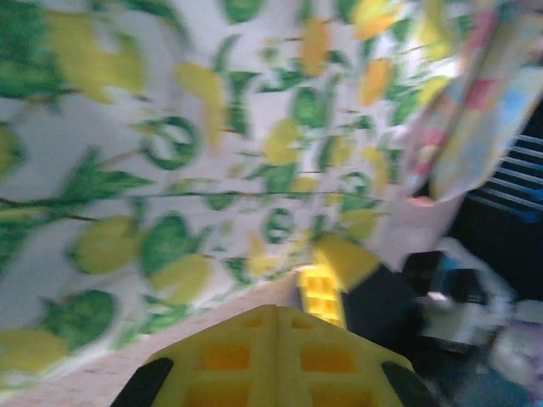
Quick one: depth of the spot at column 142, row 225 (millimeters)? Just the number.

110

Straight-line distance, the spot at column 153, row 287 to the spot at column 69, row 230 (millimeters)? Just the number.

39

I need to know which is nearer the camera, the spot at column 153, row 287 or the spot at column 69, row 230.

spot at column 69, row 230

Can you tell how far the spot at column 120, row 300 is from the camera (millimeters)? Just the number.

114

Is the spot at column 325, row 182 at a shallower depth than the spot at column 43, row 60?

No

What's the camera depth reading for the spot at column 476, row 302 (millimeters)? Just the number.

227

